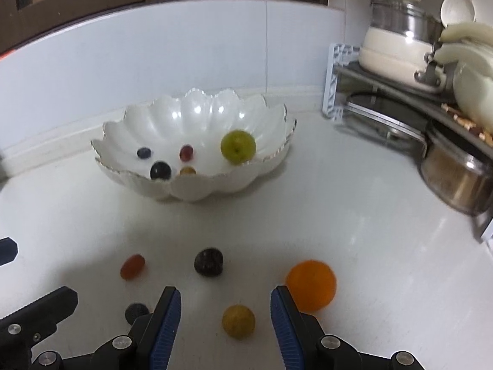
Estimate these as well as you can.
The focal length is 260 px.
To fit around the dark round fruit @ 208,262, the fingers should spread 26 mm.
When the scalloped bowl and the orange fruit @ 312,281 are compared by camera distance, the farther is the scalloped bowl.
Between the pot rack and the dark round fruit @ 208,262, the one that comes first in depth is the dark round fruit.
